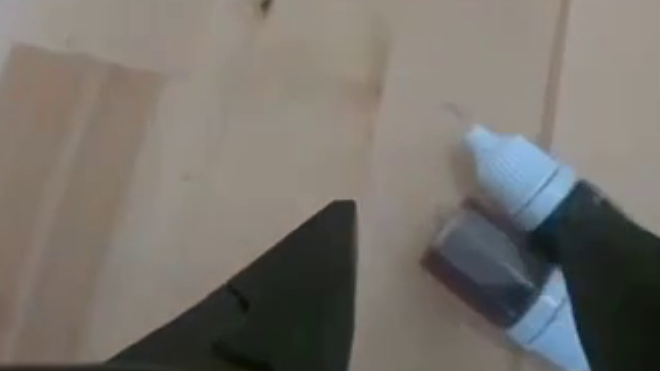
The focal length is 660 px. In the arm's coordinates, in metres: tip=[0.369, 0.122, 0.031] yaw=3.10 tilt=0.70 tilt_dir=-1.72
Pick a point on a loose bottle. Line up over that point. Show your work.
Loose bottle: pixel (496, 274)
Spot straight below the gripper: (426, 256)
Gap right in the picture ~ 0.013 m
Gap up in the picture ~ -0.004 m
Picture right, in the arm's axes = (cos(yaw), sin(yaw)) = (cos(3.10), sin(3.10)) = (-0.999, 0.042)
Picture up, in the arm's axes = (-sin(yaw), cos(yaw)) = (-0.042, -0.999)
Move = gap right * picture right + gap up * picture up = 0.013 * (-0.999, 0.042) + (-0.004) * (-0.042, -0.999) = (-0.013, 0.005) m
New position = tip + move = (0.369, 0.122) + (-0.013, 0.005) = (0.356, 0.127) m
Length of the move = sqrt((-0.013)**2 + 0.005**2) = 0.014 m
Lined up before the move (within 0.02 m)? 0.014 < 0.02, so yes
